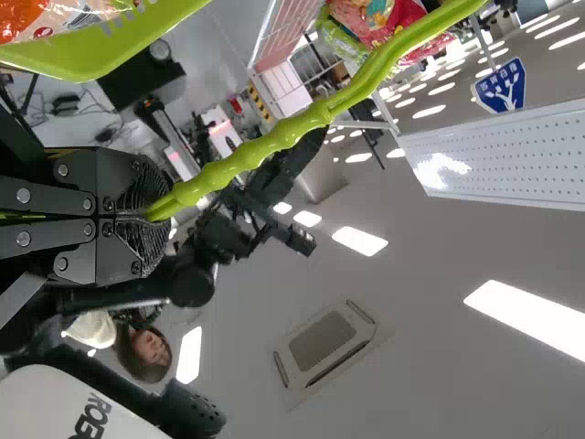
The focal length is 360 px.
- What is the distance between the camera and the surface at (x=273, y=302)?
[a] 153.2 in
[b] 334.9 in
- [a] 153.2 in
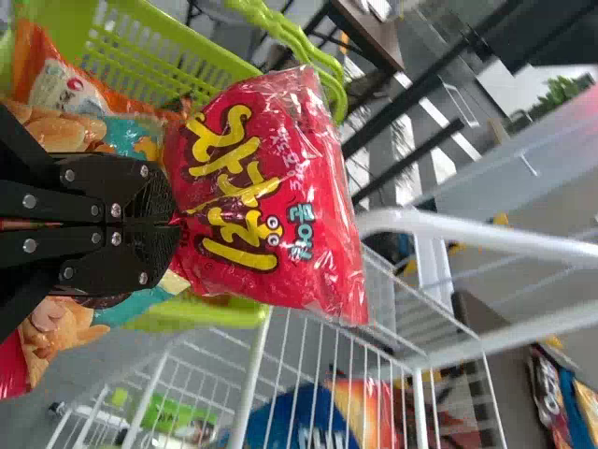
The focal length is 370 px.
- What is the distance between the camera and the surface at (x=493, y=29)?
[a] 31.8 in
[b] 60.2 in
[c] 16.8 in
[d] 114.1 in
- [b] 60.2 in
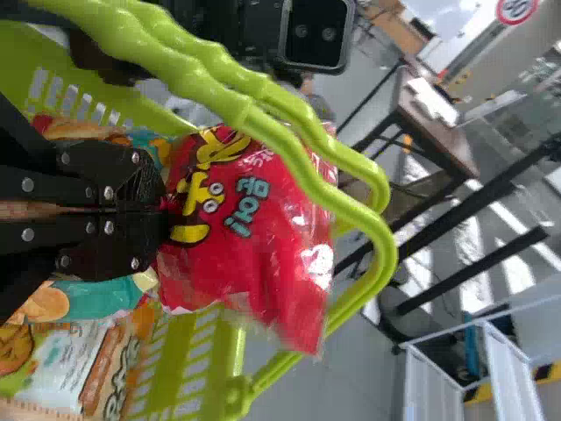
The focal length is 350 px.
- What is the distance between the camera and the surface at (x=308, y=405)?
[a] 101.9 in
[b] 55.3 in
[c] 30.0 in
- [b] 55.3 in
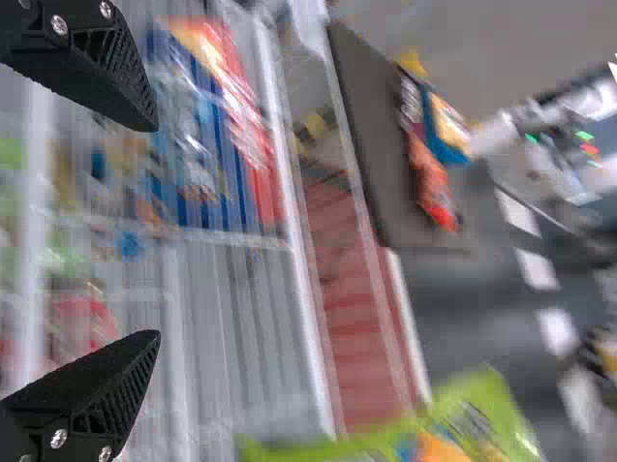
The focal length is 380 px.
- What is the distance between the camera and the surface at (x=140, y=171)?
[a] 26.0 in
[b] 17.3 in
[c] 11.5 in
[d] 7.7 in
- [b] 17.3 in
